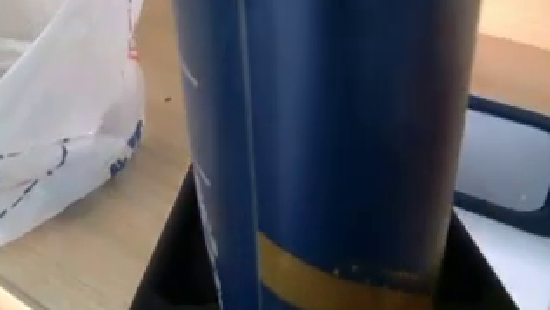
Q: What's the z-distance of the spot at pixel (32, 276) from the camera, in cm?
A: 27.3cm, roughly.
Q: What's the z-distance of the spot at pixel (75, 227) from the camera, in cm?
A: 30.4cm, roughly.
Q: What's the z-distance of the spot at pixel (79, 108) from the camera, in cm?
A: 28.7cm, roughly.
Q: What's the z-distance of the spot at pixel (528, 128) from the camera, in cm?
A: 27.6cm, roughly.
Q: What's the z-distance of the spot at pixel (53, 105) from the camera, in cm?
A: 27.5cm, roughly.
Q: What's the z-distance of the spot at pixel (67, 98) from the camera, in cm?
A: 28.2cm, roughly.
